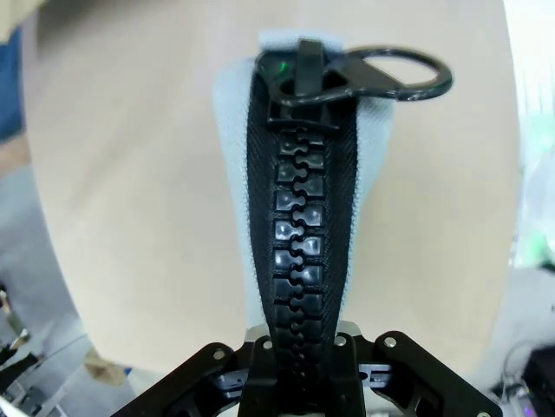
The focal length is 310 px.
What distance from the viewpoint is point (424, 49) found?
9.30 inches

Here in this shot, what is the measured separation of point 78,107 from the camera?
1.030 feet

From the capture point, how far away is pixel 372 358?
97mm

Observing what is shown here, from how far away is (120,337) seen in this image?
0.414 meters

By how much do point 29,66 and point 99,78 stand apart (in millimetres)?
158

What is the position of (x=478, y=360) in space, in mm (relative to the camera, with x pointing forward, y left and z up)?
(321, -263, -192)

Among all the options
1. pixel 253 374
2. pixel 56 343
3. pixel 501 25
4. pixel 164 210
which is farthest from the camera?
pixel 56 343

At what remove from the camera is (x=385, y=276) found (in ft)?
1.017

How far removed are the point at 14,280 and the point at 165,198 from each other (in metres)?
2.492

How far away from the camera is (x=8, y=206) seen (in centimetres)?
153.5

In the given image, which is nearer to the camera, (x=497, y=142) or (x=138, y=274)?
(x=497, y=142)

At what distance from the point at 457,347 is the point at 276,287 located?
35.8cm

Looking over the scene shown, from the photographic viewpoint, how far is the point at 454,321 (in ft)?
1.022

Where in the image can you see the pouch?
(231, 174)

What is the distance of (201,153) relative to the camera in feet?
1.000

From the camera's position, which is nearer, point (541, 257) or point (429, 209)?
point (429, 209)

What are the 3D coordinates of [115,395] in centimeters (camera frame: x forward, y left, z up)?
(185.9, 122.1, -136.9)

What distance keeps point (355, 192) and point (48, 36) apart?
0.454m
